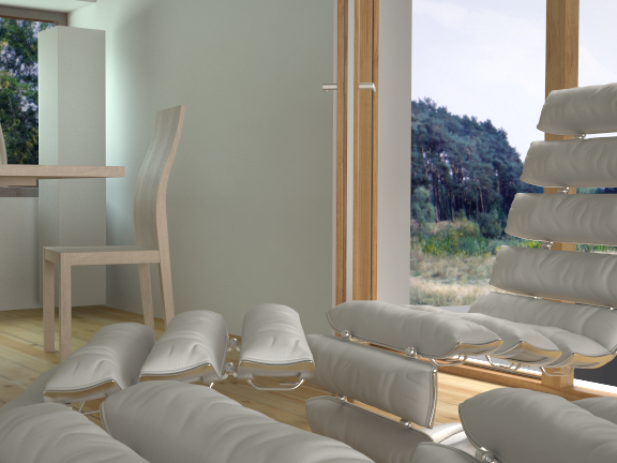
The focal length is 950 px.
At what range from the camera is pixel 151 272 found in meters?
5.06

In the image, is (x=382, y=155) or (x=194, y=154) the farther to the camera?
(x=194, y=154)

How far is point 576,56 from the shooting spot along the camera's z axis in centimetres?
312

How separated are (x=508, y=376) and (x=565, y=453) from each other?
2253mm

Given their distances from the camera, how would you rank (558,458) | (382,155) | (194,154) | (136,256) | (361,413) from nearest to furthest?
(558,458)
(361,413)
(136,256)
(382,155)
(194,154)

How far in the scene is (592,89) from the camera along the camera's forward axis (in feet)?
8.65

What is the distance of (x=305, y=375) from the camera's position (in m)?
1.57

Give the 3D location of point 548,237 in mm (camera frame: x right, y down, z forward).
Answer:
(656, 16, 2650)

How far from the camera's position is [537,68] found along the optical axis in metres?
19.4

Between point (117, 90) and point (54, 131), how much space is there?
1.64 feet

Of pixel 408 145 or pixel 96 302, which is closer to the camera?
pixel 408 145

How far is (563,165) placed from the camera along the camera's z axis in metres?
2.62

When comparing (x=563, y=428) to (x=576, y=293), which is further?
(x=576, y=293)

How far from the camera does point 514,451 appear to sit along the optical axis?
4.11ft

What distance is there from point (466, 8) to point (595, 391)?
16522 millimetres

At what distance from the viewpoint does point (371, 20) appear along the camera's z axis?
12.5 feet

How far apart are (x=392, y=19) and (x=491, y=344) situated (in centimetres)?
227

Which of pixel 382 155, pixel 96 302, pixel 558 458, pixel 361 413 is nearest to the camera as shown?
pixel 558 458

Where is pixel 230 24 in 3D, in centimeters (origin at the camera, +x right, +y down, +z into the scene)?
(-36, -97, 441)

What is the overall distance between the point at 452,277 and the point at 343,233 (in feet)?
52.8

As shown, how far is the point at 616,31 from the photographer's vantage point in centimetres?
301

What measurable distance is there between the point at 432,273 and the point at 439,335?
16.7 m

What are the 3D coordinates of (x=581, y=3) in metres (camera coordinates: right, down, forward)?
(0.87, -0.73, 3.11)
